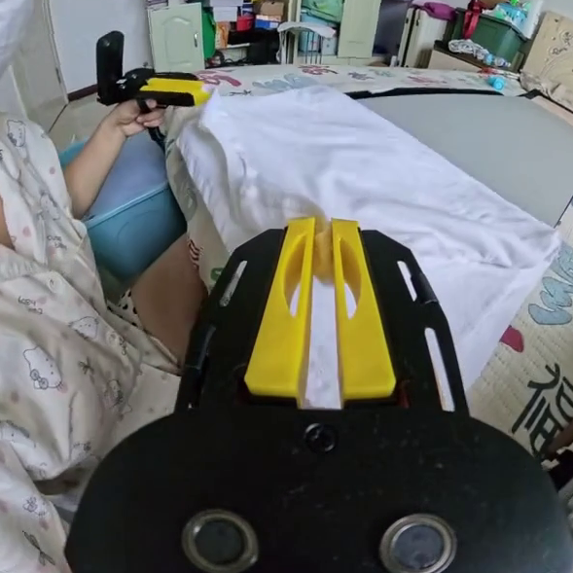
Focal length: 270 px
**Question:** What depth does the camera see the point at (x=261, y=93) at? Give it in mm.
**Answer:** The point at (x=261, y=93) sits about 654 millimeters away.

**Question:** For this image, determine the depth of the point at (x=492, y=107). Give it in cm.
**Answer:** The point at (x=492, y=107) sits about 72.7 centimeters away.

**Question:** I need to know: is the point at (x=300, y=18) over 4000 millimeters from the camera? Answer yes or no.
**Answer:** no

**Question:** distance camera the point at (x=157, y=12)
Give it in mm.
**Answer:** The camera is 1552 millimeters from the point at (x=157, y=12).

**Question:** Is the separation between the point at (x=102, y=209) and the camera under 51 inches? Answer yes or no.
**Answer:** yes

